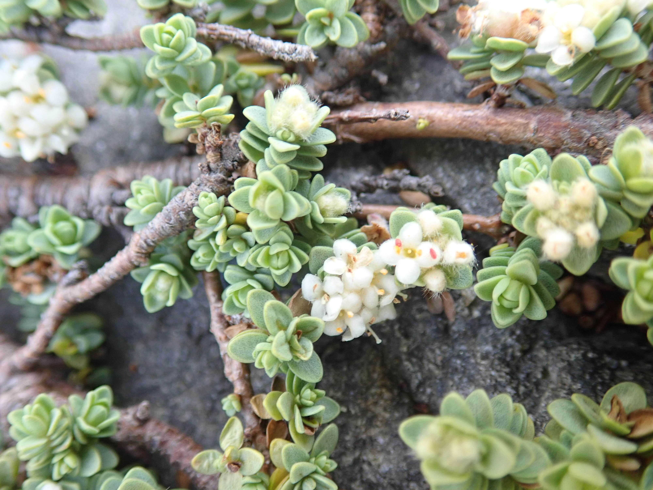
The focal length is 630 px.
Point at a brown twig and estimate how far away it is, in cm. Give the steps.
Pixel: (499, 125)
Endpoints: (330, 127), (651, 130)
Span in the image = √((651 - 330)² + (130 - 127)²) = 321 px
Real span ≈ 3.4 cm
Depth = focal length · real span / span in the image = 630 · 3.4 / 321 = 6.7 cm
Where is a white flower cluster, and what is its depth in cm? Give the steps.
Pixel: (371, 277)
Endpoints: (311, 312), (460, 240)
Span in the image = √((460 - 311)² + (312 - 240)²) = 165 px
Real span ≈ 1.5 cm
Depth = focal length · real span / span in the image = 630 · 1.5 / 165 = 5.7 cm
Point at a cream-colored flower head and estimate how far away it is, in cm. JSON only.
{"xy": [296, 114], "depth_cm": 5.6}
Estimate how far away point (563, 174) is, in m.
0.05
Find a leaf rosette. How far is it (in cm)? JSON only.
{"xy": [279, 339], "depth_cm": 5.5}
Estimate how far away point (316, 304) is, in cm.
6.0
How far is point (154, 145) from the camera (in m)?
0.09
